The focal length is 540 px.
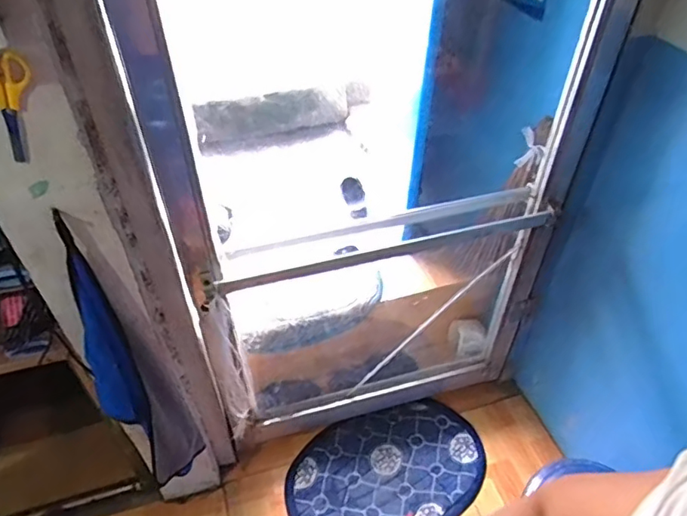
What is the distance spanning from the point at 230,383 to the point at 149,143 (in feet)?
1.588

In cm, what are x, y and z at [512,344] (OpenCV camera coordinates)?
(44.9, 23.0, 143.2)

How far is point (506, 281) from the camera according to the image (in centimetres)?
130.5

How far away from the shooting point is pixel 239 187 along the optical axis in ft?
8.336

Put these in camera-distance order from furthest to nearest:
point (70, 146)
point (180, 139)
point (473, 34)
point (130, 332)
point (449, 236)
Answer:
point (473, 34)
point (449, 236)
point (130, 332)
point (180, 139)
point (70, 146)

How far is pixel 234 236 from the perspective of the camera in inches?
97.78

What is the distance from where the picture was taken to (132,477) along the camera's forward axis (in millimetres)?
1381

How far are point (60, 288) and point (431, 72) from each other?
3.211 feet

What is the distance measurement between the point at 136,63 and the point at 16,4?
0.171m

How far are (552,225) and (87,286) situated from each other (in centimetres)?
87.2

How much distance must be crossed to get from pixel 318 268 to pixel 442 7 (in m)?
0.644

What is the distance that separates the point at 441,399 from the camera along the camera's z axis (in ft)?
5.057

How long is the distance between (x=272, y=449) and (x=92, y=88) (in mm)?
1059

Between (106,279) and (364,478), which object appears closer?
(106,279)

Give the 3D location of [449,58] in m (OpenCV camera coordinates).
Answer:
(0.253, -0.474, 1.311)

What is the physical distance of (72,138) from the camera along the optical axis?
657 mm

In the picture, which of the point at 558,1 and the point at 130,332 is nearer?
the point at 130,332

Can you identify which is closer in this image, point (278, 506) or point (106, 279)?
point (106, 279)

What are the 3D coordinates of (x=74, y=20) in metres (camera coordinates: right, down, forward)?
(-0.304, -0.268, 0.629)

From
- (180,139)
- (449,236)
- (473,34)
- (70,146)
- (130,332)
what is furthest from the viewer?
(473,34)

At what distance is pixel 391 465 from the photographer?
55.44 inches

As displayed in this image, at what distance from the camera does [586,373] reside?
1.312 metres

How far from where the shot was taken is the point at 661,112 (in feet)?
2.951
